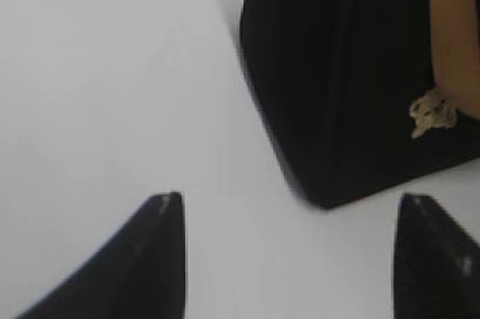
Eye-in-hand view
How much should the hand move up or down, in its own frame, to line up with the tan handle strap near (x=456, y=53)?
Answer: Down by 0.029 meters.
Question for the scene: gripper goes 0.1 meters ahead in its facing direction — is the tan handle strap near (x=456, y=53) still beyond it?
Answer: Yes.
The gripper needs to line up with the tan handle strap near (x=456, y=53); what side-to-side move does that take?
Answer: Right by 0.078 meters.
